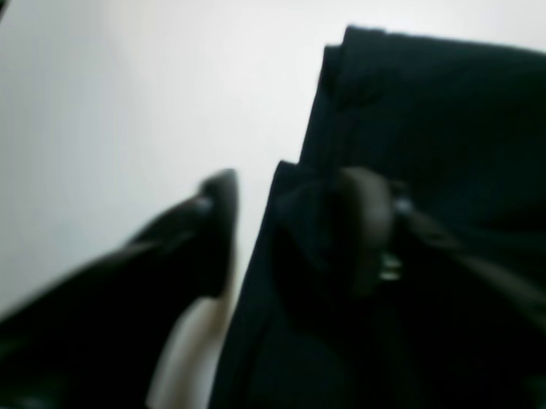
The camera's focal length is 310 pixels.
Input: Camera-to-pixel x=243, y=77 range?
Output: The camera is 177 mm from pixel x=243, y=77.
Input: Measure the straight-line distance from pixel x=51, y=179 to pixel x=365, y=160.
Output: Somewhere around 184 mm.
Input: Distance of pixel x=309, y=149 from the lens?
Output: Around 154 mm.
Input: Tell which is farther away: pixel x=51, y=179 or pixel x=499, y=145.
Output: Farther: pixel x=51, y=179
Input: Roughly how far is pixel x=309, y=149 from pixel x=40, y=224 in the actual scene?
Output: The distance is about 165 mm.
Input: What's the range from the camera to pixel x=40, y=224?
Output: Roughly 191 mm.
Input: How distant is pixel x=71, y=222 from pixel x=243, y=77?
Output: They're about 131 mm apart.
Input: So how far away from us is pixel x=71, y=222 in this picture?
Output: Maybe 187 mm.
